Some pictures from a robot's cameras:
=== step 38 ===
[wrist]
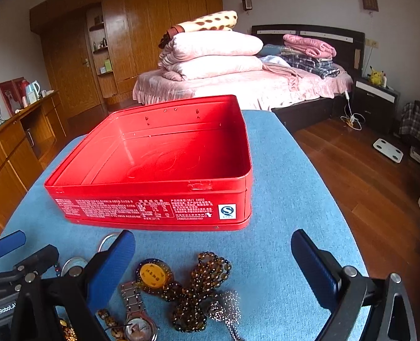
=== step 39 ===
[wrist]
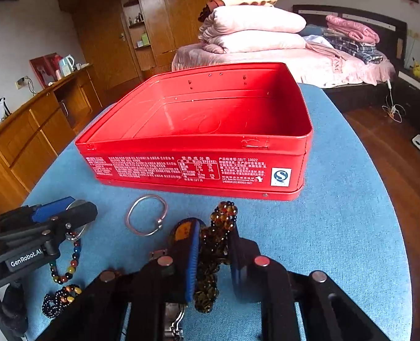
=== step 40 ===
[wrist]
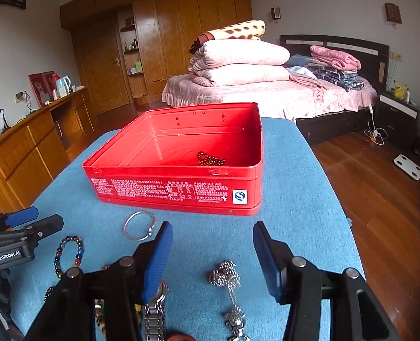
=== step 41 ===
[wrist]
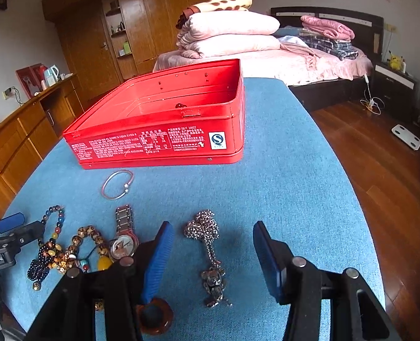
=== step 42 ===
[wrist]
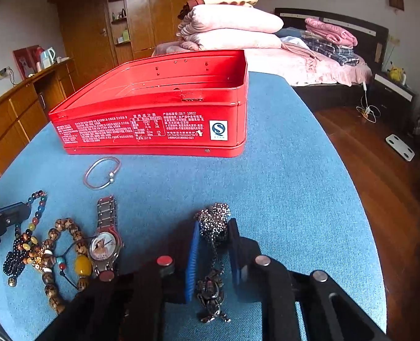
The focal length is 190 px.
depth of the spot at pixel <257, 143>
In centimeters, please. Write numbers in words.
twenty centimetres
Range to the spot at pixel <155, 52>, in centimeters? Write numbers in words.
one hundred ninety centimetres
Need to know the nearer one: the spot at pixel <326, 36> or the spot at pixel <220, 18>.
the spot at pixel <220, 18>
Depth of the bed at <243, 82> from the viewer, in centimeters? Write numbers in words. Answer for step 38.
one hundred centimetres
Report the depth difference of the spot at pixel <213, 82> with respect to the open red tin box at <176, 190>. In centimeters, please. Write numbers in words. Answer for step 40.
ninety centimetres
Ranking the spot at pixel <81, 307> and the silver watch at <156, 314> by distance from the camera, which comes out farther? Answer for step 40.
the silver watch at <156, 314>
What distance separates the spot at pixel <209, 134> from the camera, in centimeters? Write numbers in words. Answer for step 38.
thirty-five centimetres
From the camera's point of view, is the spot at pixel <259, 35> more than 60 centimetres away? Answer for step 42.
yes
